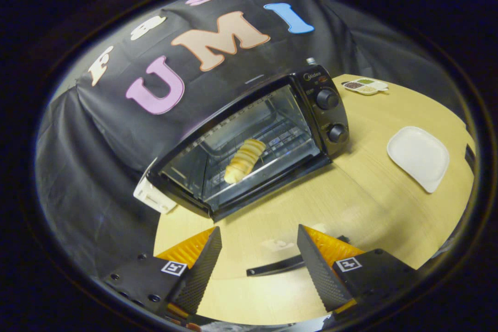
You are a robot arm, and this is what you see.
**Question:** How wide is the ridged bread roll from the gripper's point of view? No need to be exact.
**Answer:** 0.04 meters

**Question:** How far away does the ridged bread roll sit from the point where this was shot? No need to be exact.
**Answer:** 0.25 meters

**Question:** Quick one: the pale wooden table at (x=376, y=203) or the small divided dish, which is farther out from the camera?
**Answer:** The small divided dish

